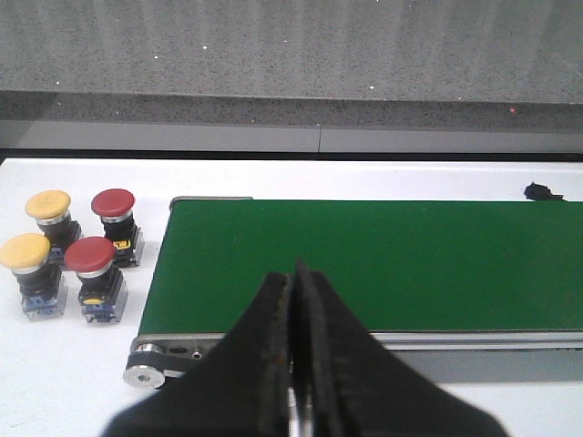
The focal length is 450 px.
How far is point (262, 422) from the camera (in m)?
0.056
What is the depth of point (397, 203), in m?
0.441
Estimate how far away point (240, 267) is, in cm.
37.0
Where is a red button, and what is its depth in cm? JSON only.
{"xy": [89, 254], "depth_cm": 36.5}
